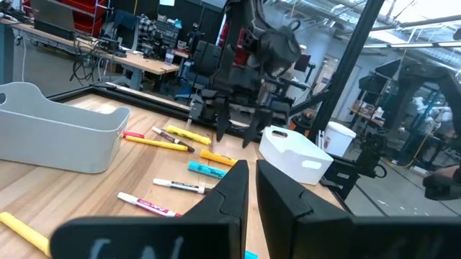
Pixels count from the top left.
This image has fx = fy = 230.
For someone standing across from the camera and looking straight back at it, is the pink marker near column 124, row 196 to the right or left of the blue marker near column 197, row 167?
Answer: Right.
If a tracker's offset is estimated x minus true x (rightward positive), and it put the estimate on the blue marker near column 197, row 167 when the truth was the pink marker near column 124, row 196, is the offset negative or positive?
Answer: Positive.
